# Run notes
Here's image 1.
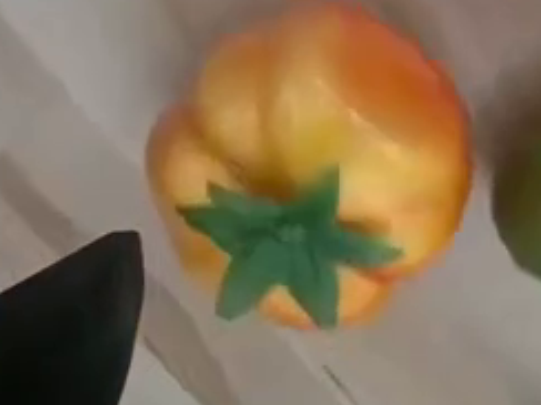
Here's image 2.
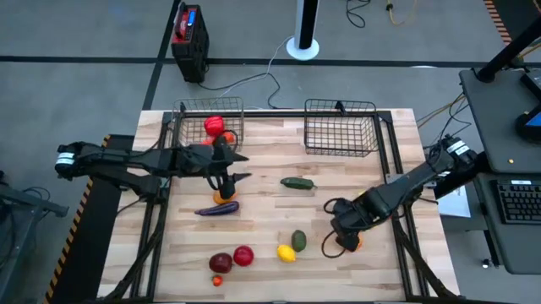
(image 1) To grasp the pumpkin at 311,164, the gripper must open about 77 millimeters.
